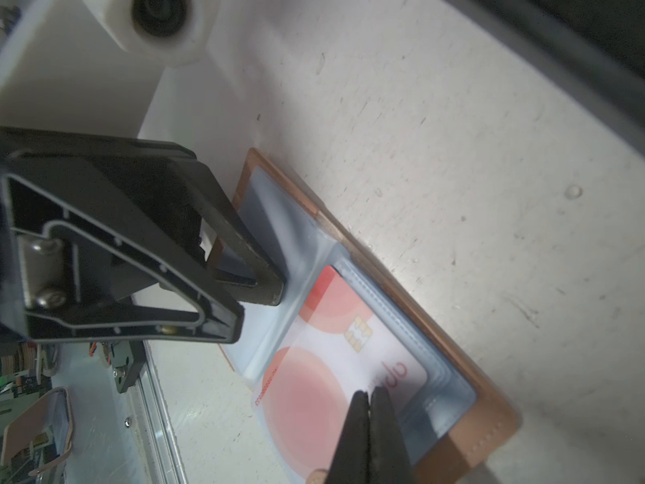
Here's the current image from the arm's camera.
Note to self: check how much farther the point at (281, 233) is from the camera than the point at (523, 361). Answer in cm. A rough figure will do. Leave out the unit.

6

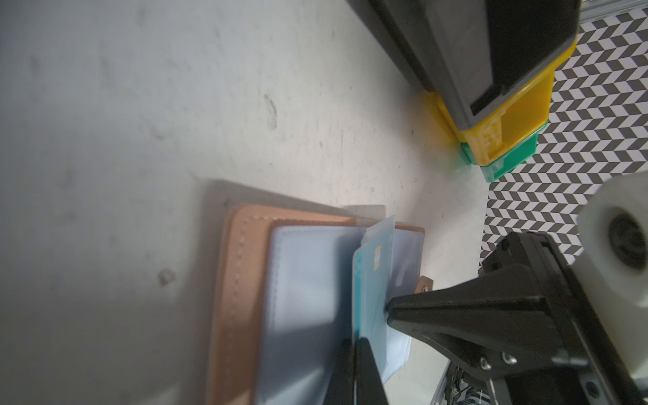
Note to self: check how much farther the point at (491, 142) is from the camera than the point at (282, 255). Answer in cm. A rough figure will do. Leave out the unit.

14

